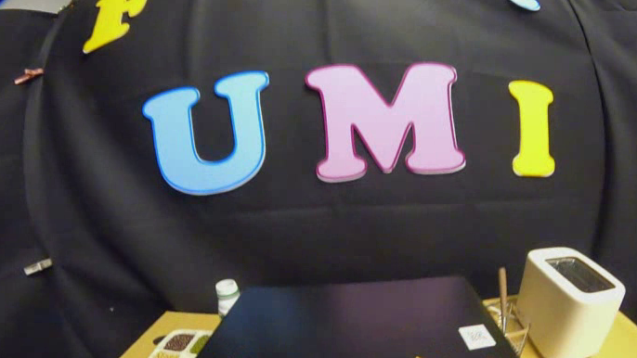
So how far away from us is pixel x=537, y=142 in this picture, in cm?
67.4 centimeters.

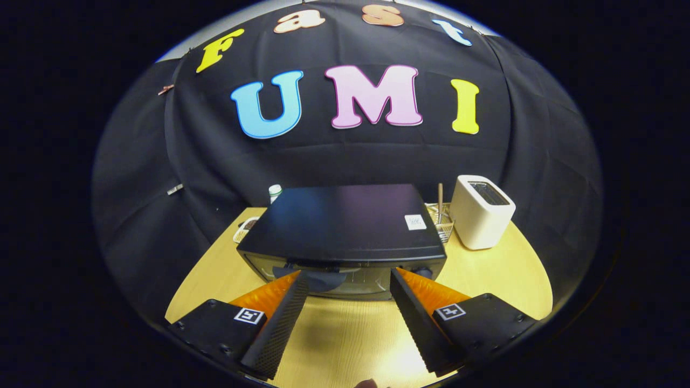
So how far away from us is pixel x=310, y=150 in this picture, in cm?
71.1 centimeters.

